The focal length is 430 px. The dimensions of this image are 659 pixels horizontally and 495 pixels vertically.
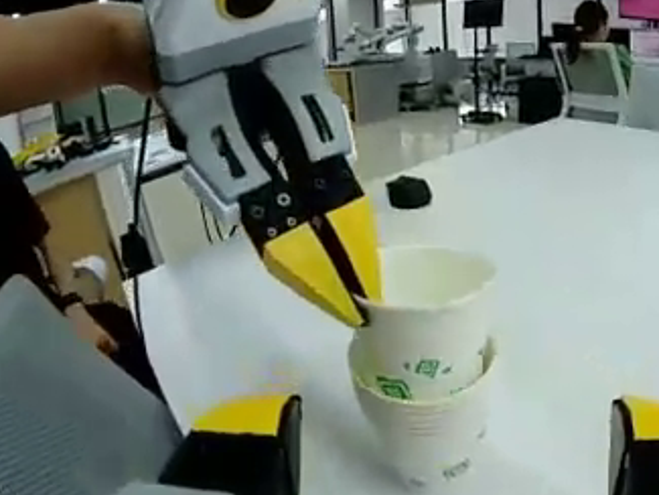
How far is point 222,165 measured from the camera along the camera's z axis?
176mm

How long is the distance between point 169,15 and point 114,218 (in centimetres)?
241.4

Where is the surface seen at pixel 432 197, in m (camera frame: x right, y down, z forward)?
(0.166, -0.080, 0.672)

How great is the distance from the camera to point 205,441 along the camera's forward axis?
0.282 ft

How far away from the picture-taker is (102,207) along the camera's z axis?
179.0 cm

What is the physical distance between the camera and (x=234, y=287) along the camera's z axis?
51.7 centimetres

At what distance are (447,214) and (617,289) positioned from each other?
286mm

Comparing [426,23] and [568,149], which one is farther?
[426,23]

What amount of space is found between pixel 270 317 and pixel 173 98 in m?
0.31

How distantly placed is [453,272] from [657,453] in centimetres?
14.7

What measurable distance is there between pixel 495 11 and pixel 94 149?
155.07 inches

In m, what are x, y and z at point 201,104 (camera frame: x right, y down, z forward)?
(-0.060, -0.060, 0.178)

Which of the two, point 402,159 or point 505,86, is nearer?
point 402,159

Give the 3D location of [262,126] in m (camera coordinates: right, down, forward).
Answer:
(-0.034, -0.055, 0.197)

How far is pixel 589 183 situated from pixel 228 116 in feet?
2.17

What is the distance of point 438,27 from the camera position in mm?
5055

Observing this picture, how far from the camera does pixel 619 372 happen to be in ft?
0.90

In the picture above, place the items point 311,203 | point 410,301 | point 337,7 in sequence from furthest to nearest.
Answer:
point 337,7 > point 410,301 > point 311,203

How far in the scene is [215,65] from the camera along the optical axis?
0.561 ft

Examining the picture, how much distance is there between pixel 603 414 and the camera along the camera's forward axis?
245 millimetres

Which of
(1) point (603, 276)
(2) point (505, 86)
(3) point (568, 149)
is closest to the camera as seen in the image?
(1) point (603, 276)

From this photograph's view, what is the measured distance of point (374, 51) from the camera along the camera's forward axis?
5116 mm

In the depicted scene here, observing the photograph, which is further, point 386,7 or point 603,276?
point 386,7
